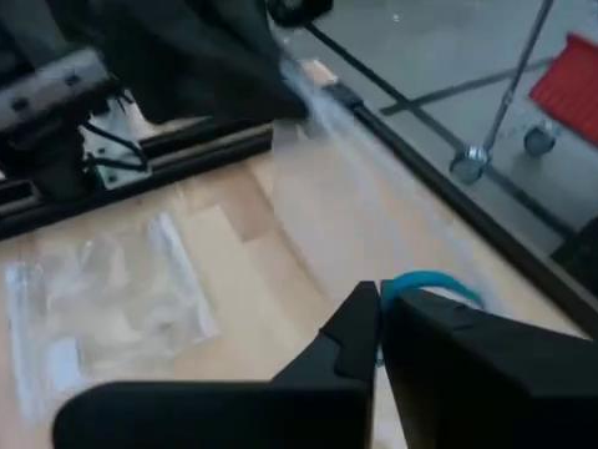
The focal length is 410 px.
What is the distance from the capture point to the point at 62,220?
45.1 centimetres

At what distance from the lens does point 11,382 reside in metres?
0.34

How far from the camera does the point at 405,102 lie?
6.314 ft

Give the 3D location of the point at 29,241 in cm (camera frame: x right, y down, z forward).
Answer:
(-27.2, 1.7, 43.4)

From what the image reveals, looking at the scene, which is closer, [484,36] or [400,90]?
[400,90]

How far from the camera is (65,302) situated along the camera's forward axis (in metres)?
0.39

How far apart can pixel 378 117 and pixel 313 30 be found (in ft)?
7.20

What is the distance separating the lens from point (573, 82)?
43.18 inches

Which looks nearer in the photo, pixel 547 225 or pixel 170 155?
pixel 170 155

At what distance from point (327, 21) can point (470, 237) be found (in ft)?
8.20

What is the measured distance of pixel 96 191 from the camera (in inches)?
17.90

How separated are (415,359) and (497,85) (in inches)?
92.38

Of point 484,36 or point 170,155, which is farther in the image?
point 484,36

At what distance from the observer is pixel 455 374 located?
2.21 inches

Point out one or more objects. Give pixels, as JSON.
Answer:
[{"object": "teal rubber band", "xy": [432, 281]}]

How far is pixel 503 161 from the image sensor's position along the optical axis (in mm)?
1609

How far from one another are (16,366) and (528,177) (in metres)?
1.69

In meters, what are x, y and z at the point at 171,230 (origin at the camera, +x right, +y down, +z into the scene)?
(-0.134, 0.006, 0.442)
